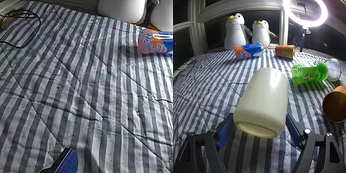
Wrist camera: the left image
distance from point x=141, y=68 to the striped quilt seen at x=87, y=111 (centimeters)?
19.4 centimeters

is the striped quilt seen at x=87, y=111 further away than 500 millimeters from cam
No

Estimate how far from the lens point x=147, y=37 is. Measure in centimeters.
43.7 centimeters

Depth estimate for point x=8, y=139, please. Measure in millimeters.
251 millimeters

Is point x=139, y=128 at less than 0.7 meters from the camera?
Yes

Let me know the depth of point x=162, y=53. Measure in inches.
19.1 inches

